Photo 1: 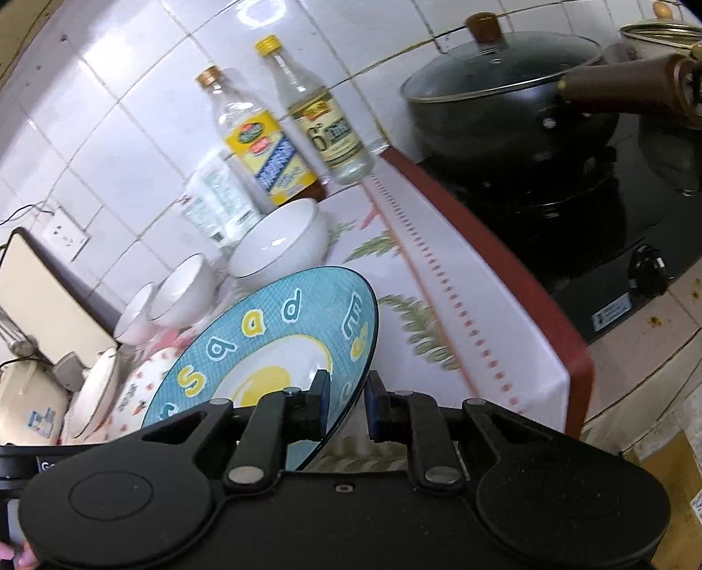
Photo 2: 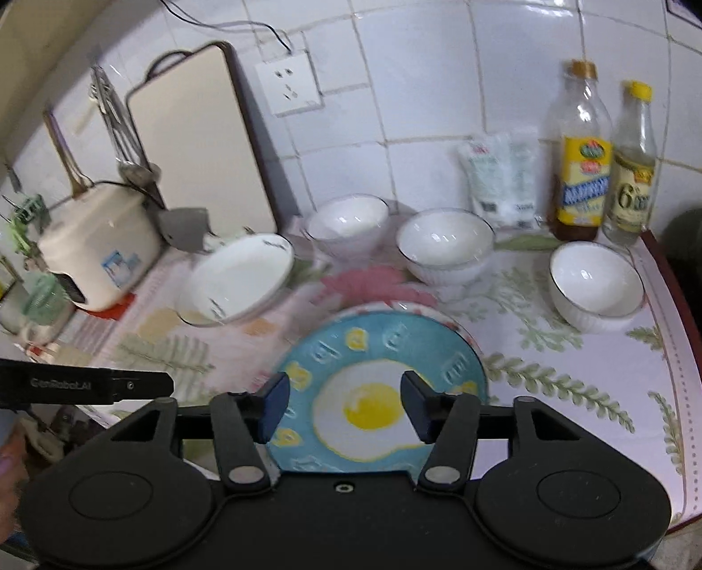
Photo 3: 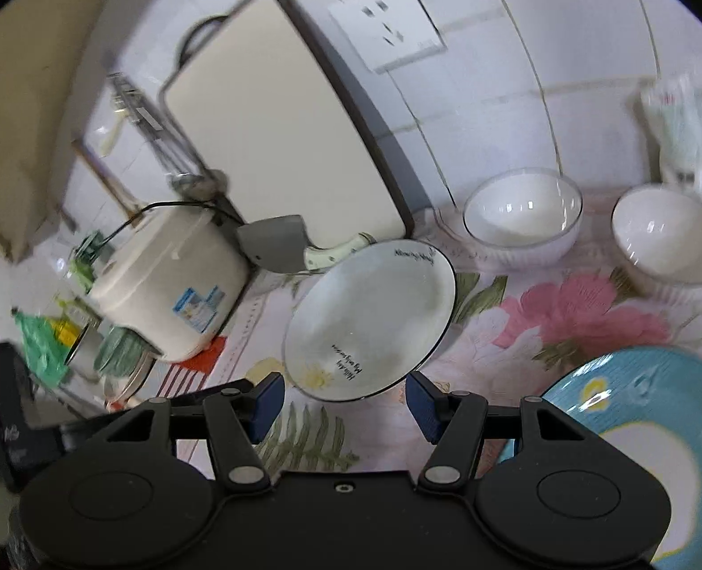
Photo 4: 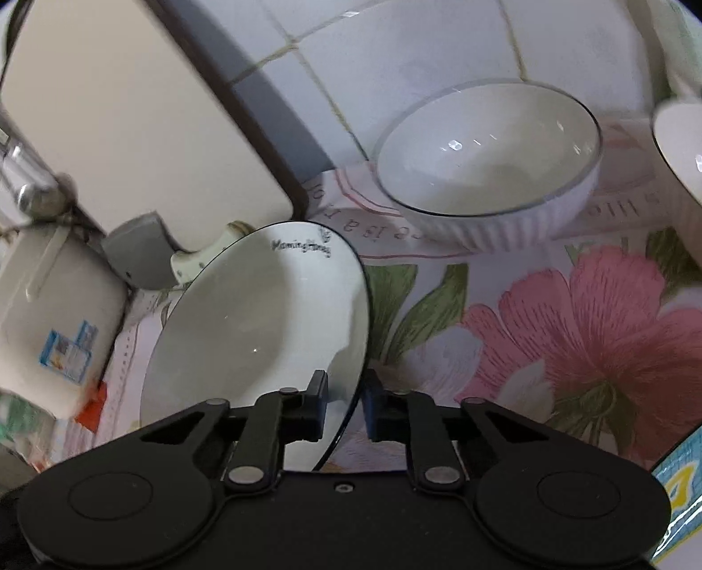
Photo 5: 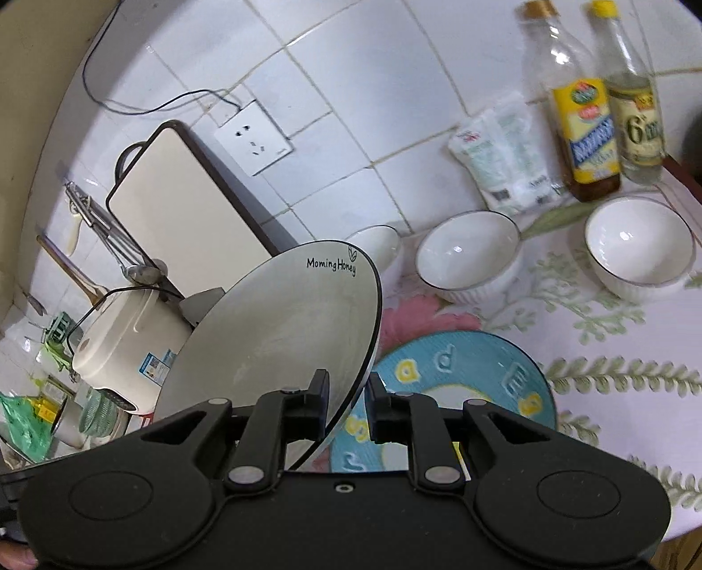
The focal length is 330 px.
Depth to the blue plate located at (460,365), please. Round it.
29 cm
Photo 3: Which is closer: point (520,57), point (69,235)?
point (520,57)
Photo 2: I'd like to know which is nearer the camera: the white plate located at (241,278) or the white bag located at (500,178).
the white bag
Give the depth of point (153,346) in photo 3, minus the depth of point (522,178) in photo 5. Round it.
12 cm
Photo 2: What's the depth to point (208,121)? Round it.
47 cm
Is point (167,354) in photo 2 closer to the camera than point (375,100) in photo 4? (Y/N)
N
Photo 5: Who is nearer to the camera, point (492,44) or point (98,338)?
point (492,44)
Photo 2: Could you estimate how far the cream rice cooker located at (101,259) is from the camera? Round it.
51 cm
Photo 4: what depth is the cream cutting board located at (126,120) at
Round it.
21 cm
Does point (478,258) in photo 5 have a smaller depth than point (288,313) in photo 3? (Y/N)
Y
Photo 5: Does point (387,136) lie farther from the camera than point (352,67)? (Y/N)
Y
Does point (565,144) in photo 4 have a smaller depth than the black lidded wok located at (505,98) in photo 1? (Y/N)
Y
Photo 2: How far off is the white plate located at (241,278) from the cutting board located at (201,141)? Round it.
26 cm
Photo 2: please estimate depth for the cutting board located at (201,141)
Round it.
50 cm
